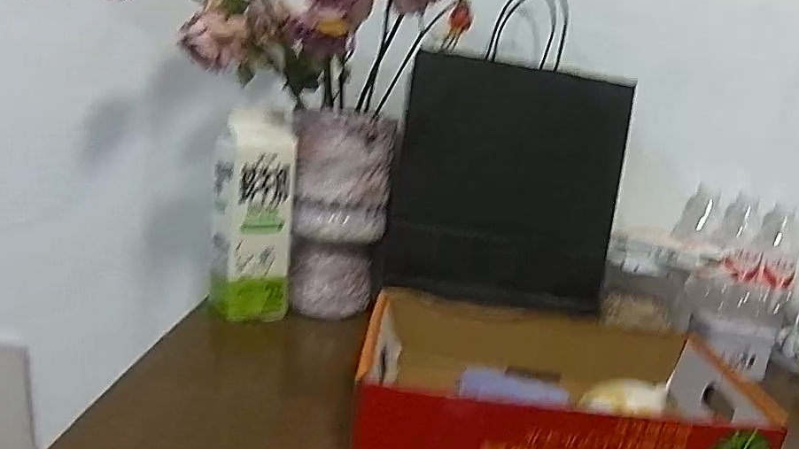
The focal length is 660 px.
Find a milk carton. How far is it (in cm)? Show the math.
Location: (254, 168)
Opposite edges: (248, 319), (257, 109)
Span in pixels = sqrt((257 - 248)**2 + (319 - 109)**2) = 210 px
Real span ~ 23.8 cm
Depth = focal length * real span / span in pixels = 660 * 23.8 / 210 = 74.8 cm
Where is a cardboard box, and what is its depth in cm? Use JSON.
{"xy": [722, 437], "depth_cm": 45.4}
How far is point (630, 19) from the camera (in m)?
0.783
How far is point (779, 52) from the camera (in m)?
0.787
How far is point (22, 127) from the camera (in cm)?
81.9
